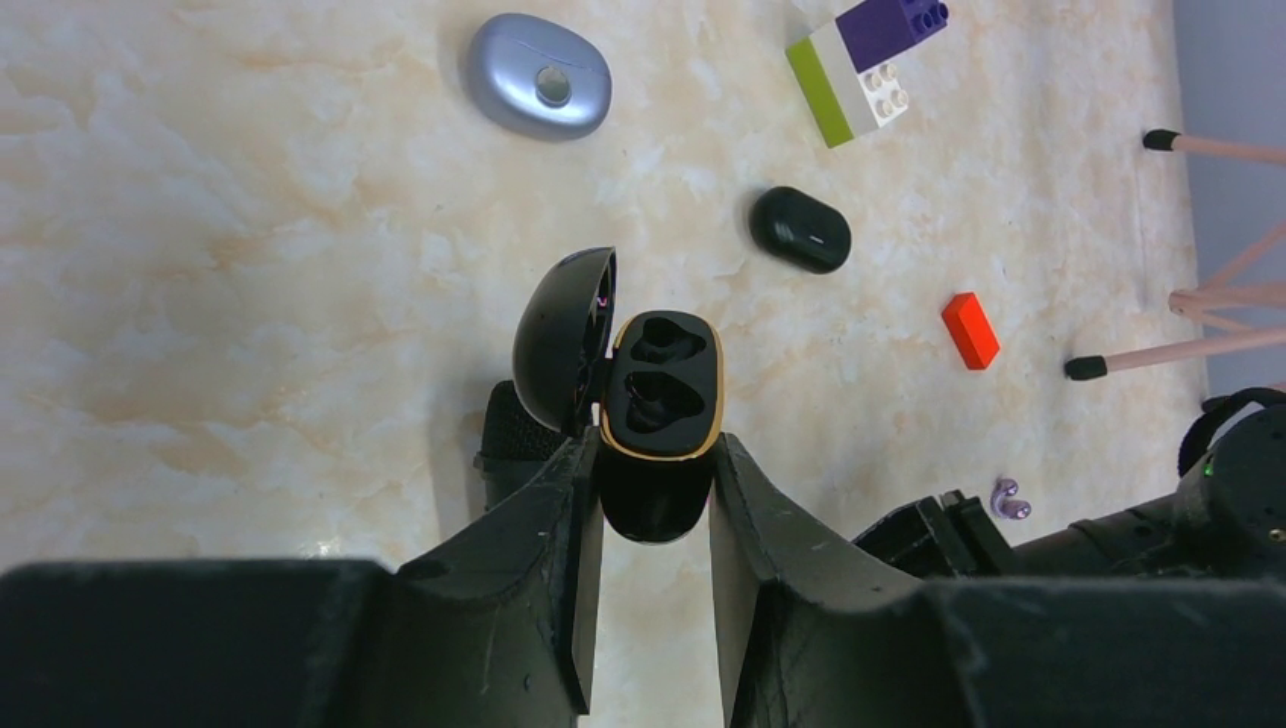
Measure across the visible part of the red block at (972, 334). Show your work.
Actual size ~ 5.5 cm
Opposite edges: (954, 296), (987, 366)
Size in the image = sqrt((987 - 954)**2 + (366 - 296)**2) = 77 px
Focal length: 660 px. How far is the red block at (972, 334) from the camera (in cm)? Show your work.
Distance from the camera = focal length * actual size / size in the image = 660 * 5.5 / 77 = 47.1 cm
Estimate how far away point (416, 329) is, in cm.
26.7
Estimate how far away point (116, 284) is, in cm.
21.6
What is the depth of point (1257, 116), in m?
0.684
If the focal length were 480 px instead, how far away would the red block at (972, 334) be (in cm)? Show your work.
Distance from the camera = focal length * actual size / size in the image = 480 * 5.5 / 77 = 34.3 cm
